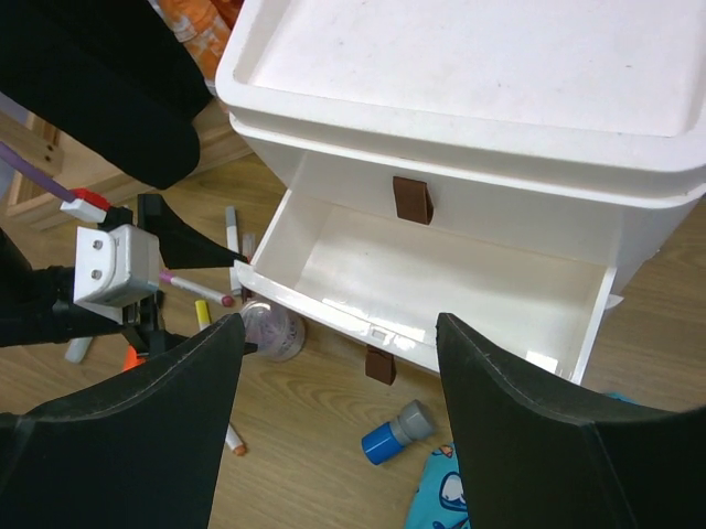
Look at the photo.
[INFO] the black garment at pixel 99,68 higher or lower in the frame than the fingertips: higher
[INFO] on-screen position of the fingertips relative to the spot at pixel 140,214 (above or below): below
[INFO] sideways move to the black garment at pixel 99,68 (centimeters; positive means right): -22.9
